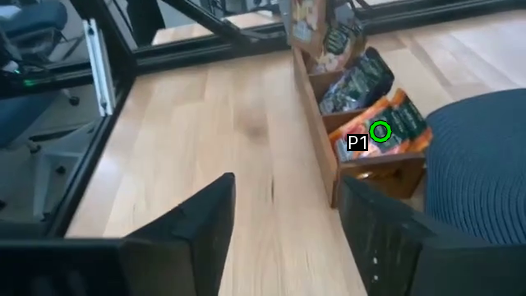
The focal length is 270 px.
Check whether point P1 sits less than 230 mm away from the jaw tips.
yes
